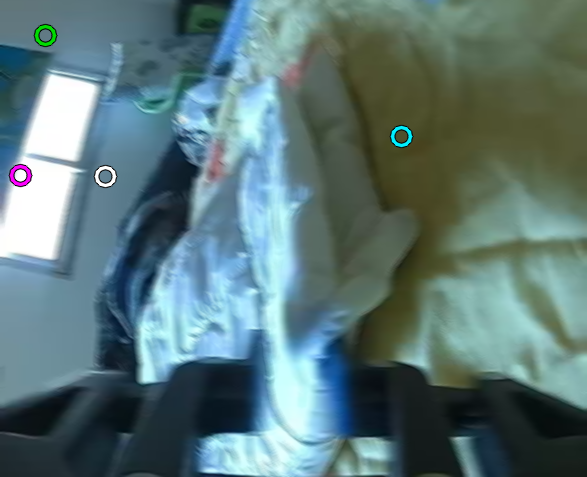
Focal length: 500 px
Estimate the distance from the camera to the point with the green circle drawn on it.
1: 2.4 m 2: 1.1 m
1

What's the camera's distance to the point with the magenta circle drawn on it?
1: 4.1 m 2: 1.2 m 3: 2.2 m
3

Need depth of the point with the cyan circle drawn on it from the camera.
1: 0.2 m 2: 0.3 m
1

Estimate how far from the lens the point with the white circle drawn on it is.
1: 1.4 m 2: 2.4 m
2

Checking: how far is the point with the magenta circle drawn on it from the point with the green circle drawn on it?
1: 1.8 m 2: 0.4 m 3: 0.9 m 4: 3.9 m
3

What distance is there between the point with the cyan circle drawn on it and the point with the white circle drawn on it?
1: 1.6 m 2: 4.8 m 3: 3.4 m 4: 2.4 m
4

